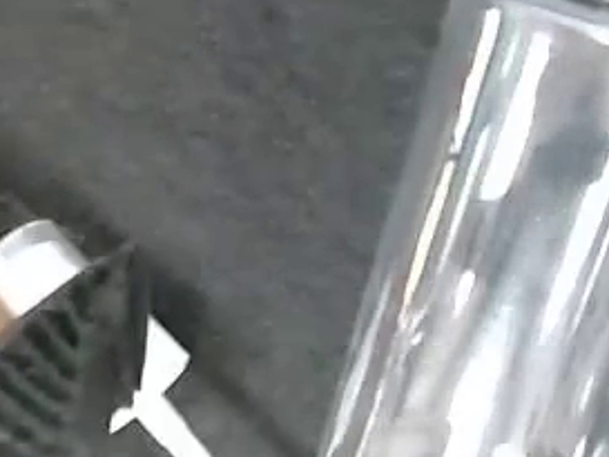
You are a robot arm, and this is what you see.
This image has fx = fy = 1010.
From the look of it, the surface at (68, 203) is 8.3 inches from the camera.
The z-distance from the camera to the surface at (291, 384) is 7.9 inches.
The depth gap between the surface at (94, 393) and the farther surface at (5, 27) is 3.7 inches.
